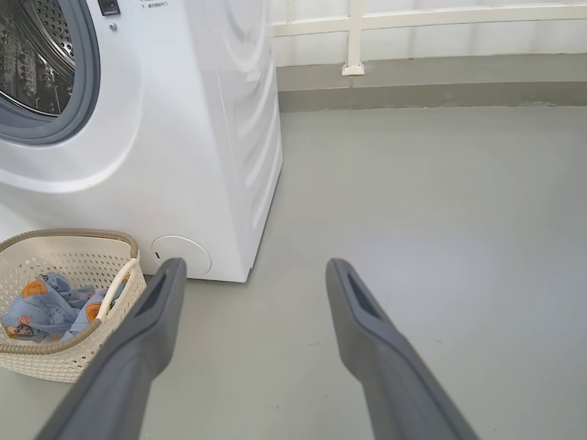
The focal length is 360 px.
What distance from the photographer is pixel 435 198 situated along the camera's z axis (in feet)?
2.527

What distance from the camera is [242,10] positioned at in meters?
0.485

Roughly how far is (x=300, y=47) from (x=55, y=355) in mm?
1151

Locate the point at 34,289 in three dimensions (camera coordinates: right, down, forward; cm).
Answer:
(-39.2, 10.7, 49.1)

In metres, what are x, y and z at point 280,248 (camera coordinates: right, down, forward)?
(-0.025, 0.055, 0.683)

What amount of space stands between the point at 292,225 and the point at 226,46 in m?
0.387

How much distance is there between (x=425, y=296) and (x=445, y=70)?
85.6 centimetres

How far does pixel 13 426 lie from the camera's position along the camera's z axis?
1.433 ft

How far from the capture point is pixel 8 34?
1.664ft

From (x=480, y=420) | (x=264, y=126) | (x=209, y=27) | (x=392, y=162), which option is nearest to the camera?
(x=209, y=27)

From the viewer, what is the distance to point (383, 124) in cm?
105.5

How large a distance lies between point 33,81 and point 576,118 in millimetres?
1249

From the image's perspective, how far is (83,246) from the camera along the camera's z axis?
0.565 metres

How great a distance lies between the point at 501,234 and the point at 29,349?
2.474 ft

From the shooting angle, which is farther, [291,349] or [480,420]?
[291,349]

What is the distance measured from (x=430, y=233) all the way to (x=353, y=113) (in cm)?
56.6

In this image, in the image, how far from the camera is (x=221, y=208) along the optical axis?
1.600 ft

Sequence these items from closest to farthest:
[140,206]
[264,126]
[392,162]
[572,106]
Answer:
[140,206] < [264,126] < [392,162] < [572,106]

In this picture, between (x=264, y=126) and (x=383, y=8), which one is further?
(x=383, y=8)

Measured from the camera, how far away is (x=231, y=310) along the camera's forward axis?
22.69 inches

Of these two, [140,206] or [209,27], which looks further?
[140,206]

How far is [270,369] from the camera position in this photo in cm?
49.7

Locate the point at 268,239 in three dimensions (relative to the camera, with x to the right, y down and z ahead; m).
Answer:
(-0.050, 0.039, 0.708)
